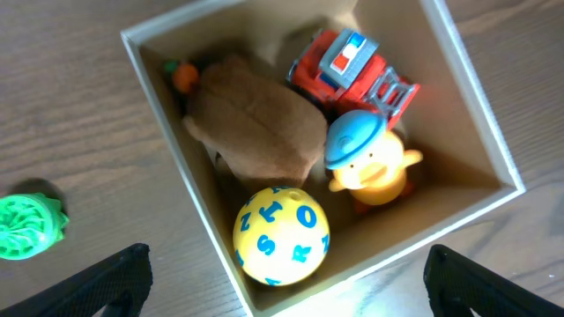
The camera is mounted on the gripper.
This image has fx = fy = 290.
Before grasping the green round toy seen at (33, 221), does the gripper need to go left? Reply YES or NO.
YES
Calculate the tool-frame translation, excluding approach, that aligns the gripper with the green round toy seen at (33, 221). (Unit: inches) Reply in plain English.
To line the gripper up with the green round toy seen at (33, 221) in its own frame, it should move 7.9 inches left and 2.9 inches down.
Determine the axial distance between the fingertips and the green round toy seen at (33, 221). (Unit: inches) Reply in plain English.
The forward offset of the green round toy seen at (33, 221) from the gripper's fingertips along the gripper's axis is 4.3 inches.
